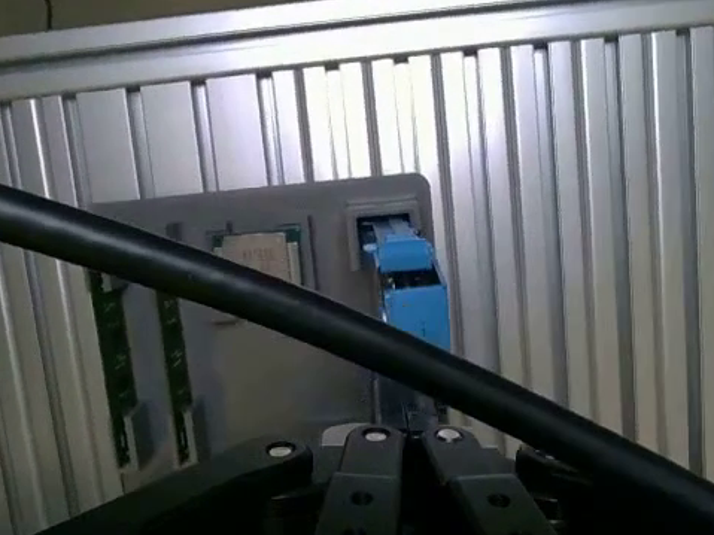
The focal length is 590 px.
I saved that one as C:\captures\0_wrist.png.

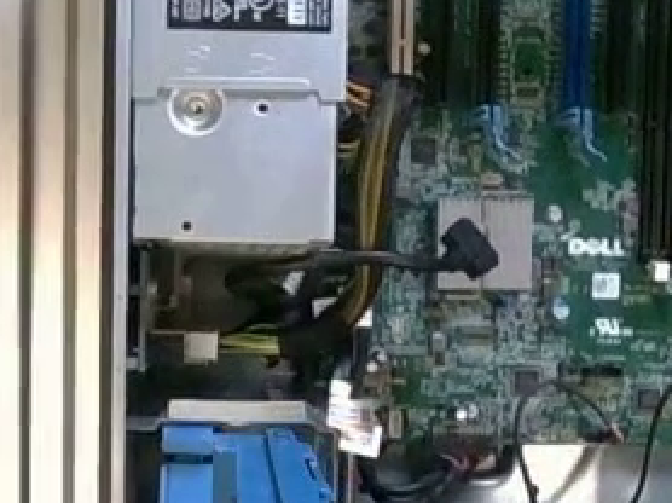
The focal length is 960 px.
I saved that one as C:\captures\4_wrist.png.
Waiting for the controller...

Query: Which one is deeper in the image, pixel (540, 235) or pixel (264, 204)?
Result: pixel (540, 235)
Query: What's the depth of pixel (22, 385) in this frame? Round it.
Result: 45 cm
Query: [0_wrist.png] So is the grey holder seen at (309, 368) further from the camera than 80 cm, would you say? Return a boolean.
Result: false
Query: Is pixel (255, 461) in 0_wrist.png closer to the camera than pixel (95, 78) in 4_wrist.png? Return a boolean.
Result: true
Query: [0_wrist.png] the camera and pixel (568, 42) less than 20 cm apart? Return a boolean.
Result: false
